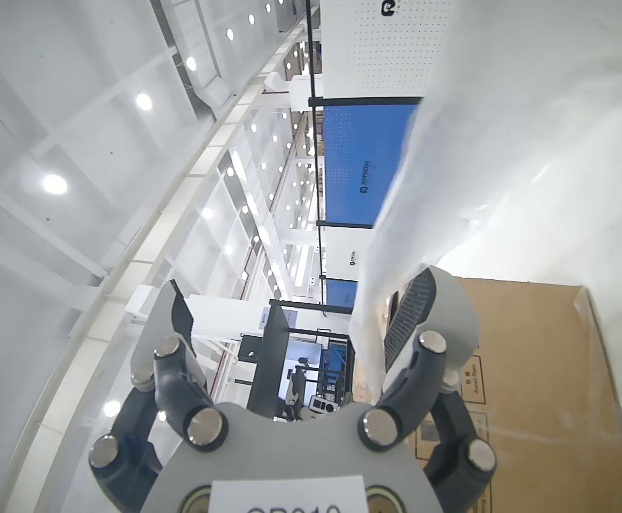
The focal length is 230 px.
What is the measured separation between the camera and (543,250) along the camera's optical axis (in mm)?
228

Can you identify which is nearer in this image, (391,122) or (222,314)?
(391,122)

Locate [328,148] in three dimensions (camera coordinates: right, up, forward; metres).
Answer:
(0.247, 1.118, 2.368)

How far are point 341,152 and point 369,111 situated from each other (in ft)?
1.570

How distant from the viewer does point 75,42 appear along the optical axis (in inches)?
95.99

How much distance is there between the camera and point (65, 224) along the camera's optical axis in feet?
8.924

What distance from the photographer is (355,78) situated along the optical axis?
182.5 cm

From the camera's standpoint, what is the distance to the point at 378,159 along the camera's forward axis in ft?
7.808

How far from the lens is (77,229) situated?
9.328ft

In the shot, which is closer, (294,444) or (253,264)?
(294,444)

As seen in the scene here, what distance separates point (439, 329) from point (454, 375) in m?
0.016

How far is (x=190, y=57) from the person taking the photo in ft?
12.584

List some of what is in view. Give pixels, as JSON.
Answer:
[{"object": "pale translucent strip", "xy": [438, 193]}]

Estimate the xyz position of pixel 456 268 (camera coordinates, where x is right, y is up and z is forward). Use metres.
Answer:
(0.278, -0.018, 0.422)

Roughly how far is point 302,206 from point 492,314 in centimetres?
665.3

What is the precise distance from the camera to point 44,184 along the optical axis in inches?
97.48

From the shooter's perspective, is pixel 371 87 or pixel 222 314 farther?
pixel 222 314

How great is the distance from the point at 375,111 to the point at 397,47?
48.3 centimetres
